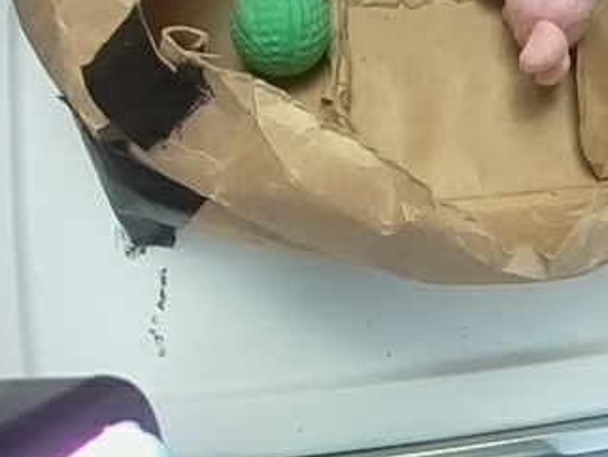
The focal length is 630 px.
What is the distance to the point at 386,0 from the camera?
0.268m

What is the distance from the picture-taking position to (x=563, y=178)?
25.5cm

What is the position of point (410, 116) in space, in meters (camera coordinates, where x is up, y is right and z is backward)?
(0.048, 0.045, -0.265)

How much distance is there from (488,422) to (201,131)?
0.175 metres

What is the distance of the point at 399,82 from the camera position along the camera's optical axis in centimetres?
26.6

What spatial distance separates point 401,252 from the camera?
0.491 feet

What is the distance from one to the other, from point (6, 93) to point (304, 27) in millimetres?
139

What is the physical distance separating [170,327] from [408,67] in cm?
15.0

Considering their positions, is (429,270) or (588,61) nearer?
(429,270)

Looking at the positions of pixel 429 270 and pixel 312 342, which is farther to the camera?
pixel 312 342

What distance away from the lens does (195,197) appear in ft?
0.681

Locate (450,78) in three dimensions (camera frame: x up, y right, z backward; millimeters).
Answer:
(65, 63, -265)

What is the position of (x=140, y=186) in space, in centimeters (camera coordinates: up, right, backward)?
(1.4, -5.4, -21.4)

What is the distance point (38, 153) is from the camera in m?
0.278

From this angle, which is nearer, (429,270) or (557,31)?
(429,270)

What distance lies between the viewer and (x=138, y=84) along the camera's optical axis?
5.94 inches

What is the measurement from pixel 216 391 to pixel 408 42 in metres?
0.169

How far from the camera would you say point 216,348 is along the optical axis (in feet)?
0.868

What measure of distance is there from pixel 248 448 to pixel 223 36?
17.4 cm

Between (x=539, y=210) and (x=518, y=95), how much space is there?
0.172 feet

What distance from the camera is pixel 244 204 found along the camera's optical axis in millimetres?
162
